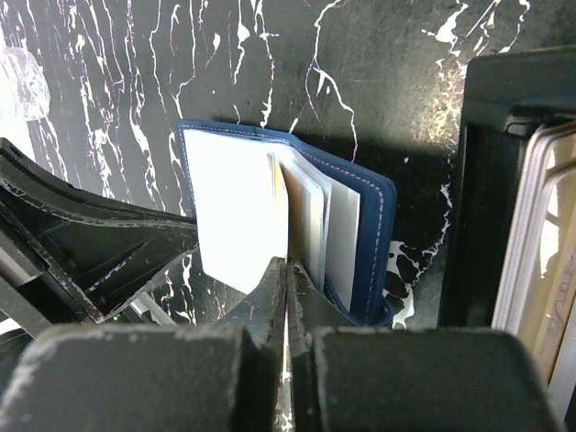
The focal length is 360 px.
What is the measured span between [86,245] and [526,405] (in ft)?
0.68

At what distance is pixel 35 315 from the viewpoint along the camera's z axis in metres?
0.17

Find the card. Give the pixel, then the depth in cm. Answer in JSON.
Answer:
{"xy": [282, 203], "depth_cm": 15.5}

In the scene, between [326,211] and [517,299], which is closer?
[517,299]

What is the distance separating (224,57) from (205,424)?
188 mm

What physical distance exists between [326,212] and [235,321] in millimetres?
63

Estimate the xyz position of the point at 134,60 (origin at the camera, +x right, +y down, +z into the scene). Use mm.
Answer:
(-106, -107, 247)

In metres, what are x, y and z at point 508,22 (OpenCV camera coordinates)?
(0.063, -0.055, 0.102)

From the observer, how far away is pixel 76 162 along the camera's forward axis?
0.40 m

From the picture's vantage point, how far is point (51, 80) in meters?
0.37

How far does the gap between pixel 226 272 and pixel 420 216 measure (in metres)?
0.12

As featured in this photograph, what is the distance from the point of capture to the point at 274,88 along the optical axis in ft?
0.56

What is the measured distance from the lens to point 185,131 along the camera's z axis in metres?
0.20

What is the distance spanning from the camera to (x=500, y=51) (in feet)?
0.34

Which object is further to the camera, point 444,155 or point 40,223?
point 40,223

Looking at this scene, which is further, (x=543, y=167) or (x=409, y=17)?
(x=409, y=17)

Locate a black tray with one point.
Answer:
[481,181]

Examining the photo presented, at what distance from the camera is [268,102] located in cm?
17.4

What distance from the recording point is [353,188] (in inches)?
5.23

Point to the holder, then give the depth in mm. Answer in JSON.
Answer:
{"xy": [371, 236], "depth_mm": 133}
